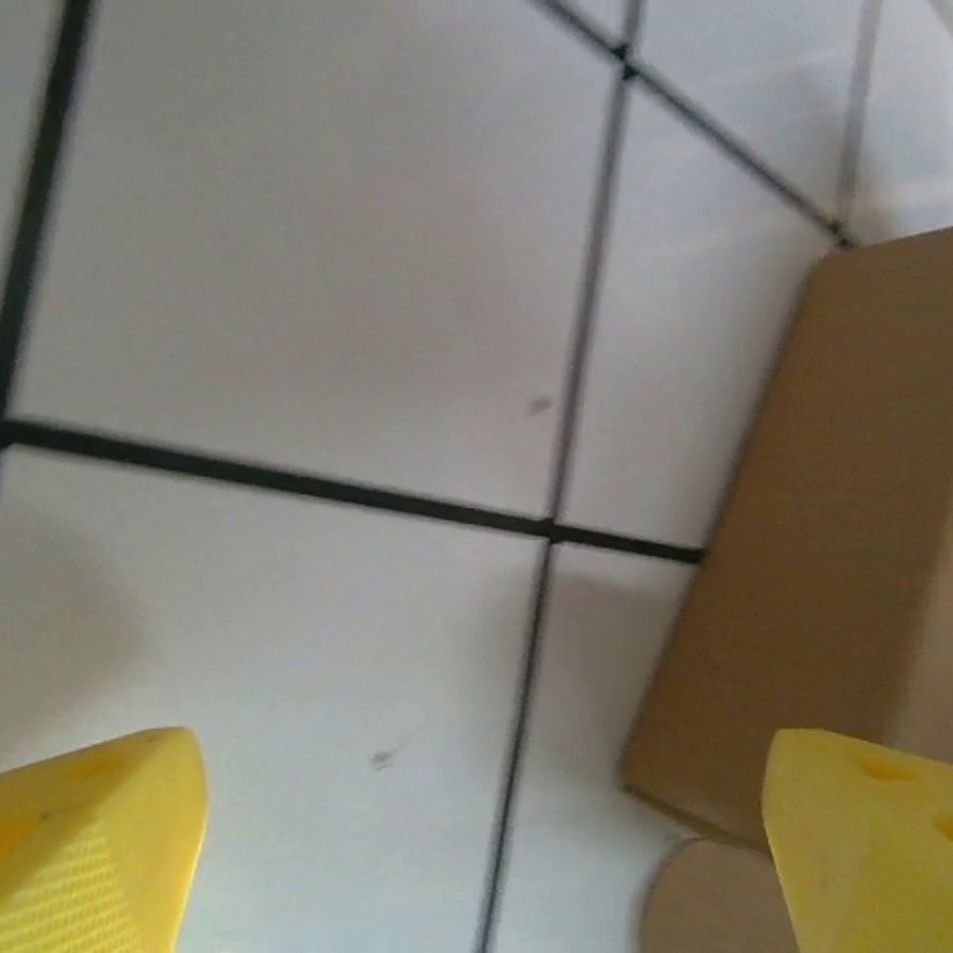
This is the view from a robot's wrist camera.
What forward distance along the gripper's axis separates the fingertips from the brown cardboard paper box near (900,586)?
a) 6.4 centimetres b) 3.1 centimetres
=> a) 6.4 centimetres
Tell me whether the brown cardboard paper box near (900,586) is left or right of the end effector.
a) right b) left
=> a) right
